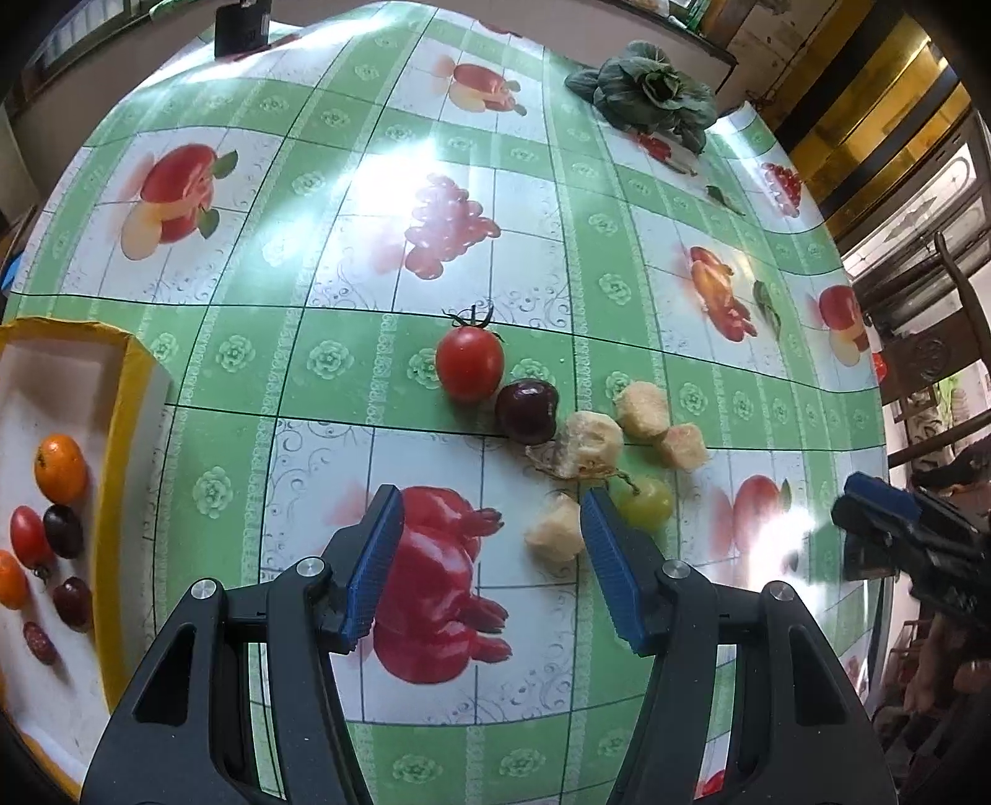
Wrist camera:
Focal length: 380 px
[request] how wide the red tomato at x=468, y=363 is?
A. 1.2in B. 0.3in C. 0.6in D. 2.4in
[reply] A
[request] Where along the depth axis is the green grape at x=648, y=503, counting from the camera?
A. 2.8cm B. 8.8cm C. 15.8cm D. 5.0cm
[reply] C
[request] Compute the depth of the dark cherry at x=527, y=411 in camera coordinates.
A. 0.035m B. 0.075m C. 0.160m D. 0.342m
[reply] C
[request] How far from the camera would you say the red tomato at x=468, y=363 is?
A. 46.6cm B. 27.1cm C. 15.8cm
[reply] C
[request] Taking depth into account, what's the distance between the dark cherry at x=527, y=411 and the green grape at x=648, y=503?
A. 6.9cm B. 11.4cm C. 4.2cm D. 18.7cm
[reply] A
